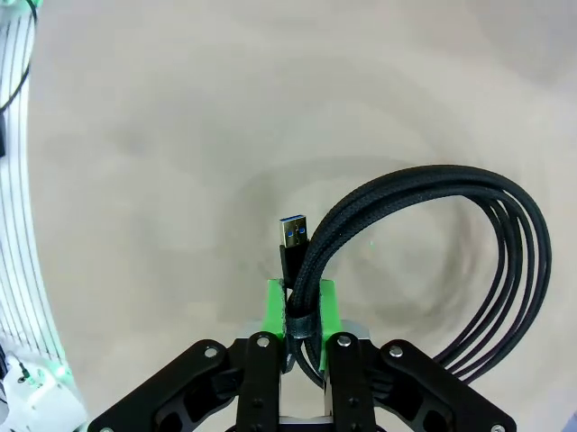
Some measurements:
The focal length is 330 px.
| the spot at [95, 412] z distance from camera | 274 mm |
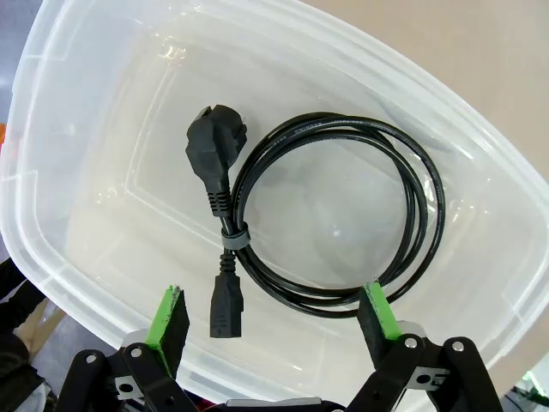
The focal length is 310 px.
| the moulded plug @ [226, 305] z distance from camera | 202 mm |
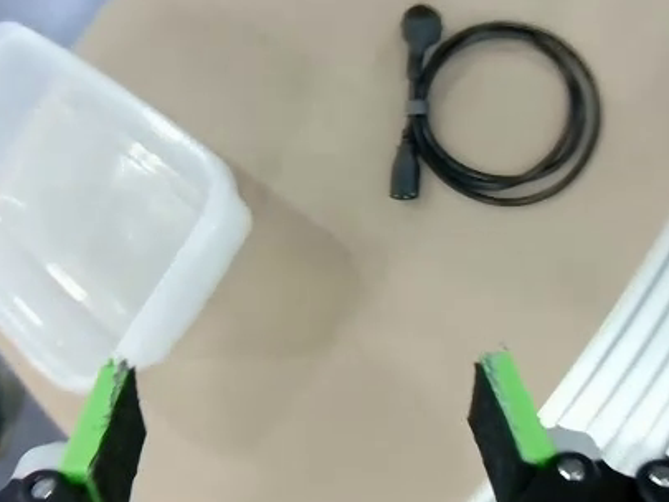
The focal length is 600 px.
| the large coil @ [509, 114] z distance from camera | 480 mm |
